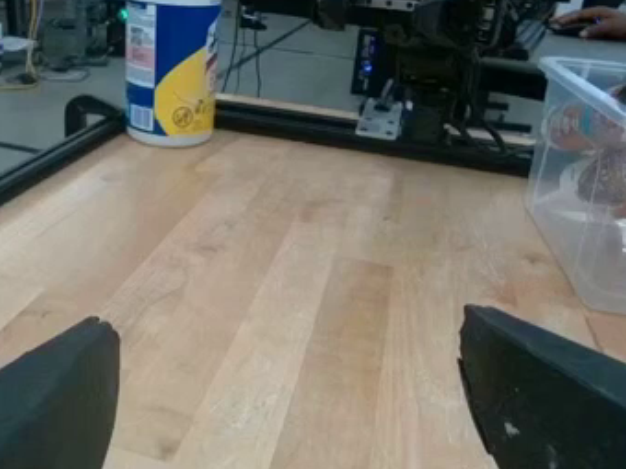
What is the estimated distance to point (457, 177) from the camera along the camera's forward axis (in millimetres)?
708

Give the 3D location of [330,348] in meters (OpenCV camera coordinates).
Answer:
(0.010, 0.073, 0.390)

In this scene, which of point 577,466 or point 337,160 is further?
point 337,160

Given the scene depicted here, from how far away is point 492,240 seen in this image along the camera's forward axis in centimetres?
57.1

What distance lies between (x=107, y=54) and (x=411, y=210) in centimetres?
454.5

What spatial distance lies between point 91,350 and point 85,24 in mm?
4869

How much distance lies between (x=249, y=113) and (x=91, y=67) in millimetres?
4024

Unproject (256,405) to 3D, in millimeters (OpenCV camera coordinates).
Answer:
(-32, 95, 332)

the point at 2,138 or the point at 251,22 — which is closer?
the point at 251,22

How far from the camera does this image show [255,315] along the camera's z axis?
1.351ft

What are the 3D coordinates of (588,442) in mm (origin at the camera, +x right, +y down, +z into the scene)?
(33, 25, 78)

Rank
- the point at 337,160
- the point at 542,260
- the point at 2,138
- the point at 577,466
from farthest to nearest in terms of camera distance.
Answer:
1. the point at 2,138
2. the point at 337,160
3. the point at 542,260
4. the point at 577,466

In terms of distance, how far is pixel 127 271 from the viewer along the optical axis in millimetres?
436

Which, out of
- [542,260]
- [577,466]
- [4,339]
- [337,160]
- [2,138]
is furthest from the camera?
[2,138]

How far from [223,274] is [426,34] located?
0.259m

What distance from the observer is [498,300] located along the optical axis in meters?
0.474

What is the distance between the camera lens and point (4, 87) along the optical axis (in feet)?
12.008

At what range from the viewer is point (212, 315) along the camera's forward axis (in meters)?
0.404

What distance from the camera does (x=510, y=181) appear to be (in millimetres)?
715

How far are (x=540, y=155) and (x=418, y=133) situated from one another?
0.613ft

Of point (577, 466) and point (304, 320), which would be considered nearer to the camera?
point (577, 466)

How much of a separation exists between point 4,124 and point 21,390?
3494mm

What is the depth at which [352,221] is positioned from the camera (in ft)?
1.858
